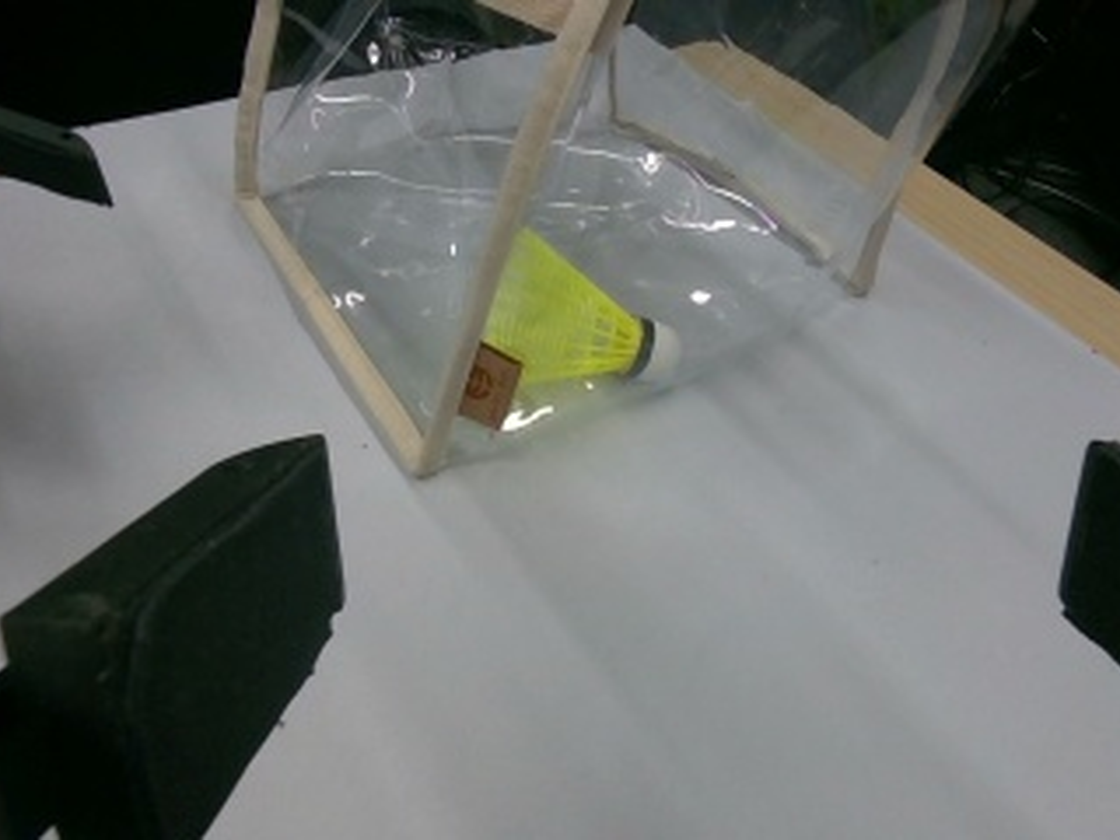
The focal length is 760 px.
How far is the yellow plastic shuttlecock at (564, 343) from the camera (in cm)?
31.2
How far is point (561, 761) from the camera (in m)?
0.23
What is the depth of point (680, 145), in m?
0.46
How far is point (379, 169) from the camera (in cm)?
39.9
